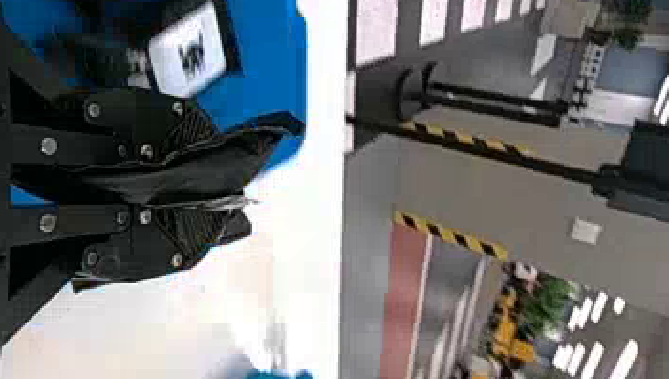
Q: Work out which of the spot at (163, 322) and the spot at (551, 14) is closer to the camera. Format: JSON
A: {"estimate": "spot at (163, 322)"}
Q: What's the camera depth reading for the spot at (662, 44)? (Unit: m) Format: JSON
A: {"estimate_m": 9.11}
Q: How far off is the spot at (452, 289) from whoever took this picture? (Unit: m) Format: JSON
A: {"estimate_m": 5.29}
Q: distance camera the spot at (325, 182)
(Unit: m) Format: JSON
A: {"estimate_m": 0.58}
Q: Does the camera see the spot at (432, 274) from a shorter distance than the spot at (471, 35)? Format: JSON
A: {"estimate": false}
